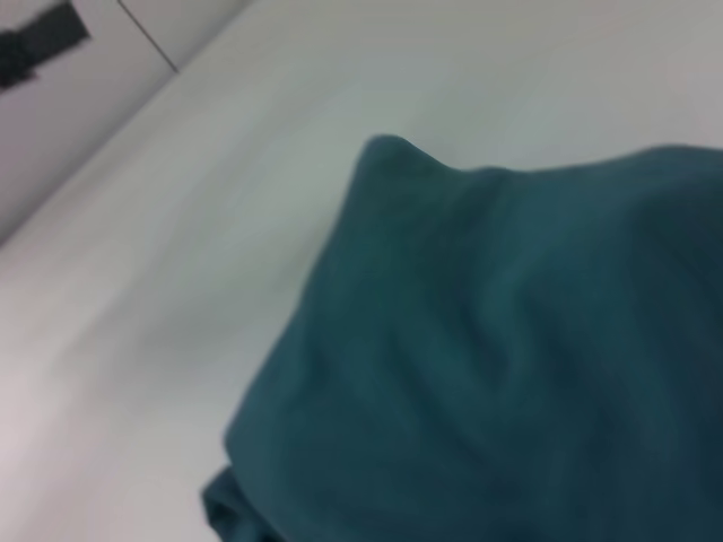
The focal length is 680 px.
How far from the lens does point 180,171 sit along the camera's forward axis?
659 millimetres

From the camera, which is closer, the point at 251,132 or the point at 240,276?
the point at 240,276

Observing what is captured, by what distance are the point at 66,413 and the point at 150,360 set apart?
77 millimetres

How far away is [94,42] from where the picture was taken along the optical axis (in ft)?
2.630

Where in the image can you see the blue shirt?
(508, 361)

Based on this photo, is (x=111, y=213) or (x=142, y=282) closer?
(x=142, y=282)

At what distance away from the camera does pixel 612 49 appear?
1.409 feet

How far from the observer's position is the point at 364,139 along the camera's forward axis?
51.5 cm

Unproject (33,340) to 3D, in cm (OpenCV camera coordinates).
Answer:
(-28.6, 5.7, 59.1)

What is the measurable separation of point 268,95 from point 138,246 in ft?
0.632

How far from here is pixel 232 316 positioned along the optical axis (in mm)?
456

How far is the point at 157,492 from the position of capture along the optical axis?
38.5 cm

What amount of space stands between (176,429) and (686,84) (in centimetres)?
35.0

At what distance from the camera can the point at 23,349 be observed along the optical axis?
1.933 feet

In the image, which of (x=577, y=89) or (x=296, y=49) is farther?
(x=296, y=49)

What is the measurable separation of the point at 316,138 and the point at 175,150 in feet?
0.679

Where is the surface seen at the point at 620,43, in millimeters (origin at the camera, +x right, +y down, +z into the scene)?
(157, -143, 429)

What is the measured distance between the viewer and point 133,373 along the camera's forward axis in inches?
18.86
